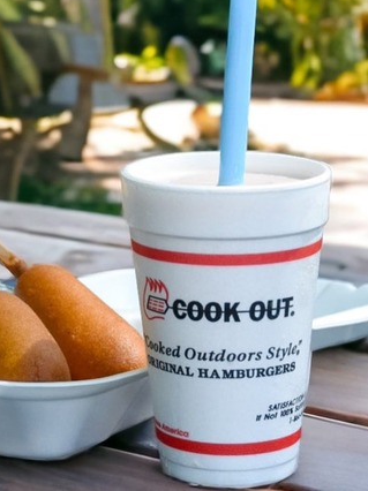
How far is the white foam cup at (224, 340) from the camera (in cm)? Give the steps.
Endpoints: (216, 152), (216, 487)
Actual size ≈ 18.5 cm
Size in the image = 487 - 152 = 335 px
Focal length ≈ 1120 px
Depth = focal length * actual size / size in the image = 1120 * 18.5 / 335 = 61.9 cm
